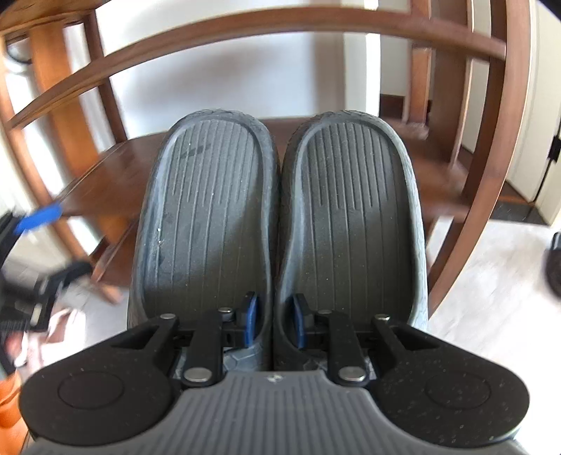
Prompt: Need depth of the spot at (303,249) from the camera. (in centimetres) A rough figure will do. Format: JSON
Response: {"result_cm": 15}

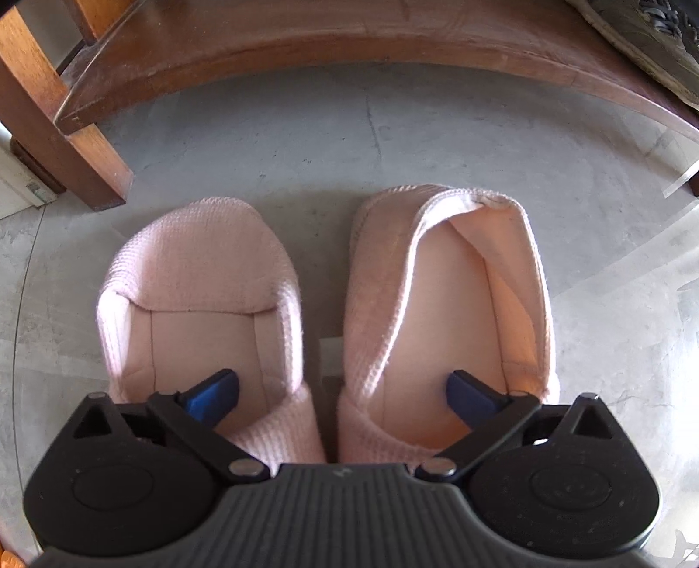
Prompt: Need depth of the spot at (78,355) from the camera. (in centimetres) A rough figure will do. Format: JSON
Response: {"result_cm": 17}

